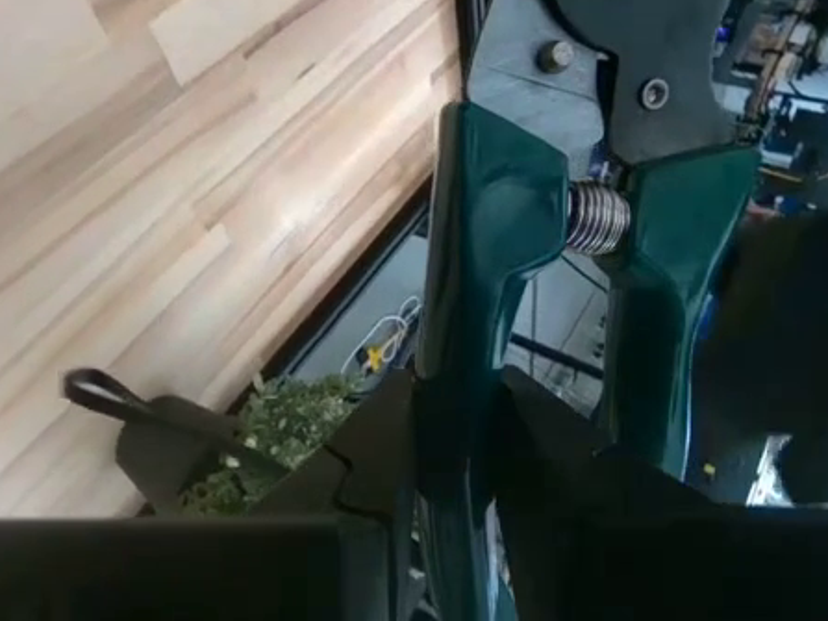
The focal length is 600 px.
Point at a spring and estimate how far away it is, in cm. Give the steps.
Location: (601, 212)
Endpoints: (598, 255), (600, 186)
Apparent size = sqrt((600 - 598)**2 + (255 - 186)**2) = 69 px
Real size ~ 1.1 cm
Distance from the camera = focal length * real size / apparent size = 600 * 1.1 / 69 = 9.6 cm
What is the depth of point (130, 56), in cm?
32.4
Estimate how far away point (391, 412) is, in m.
0.08
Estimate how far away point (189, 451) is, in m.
0.38
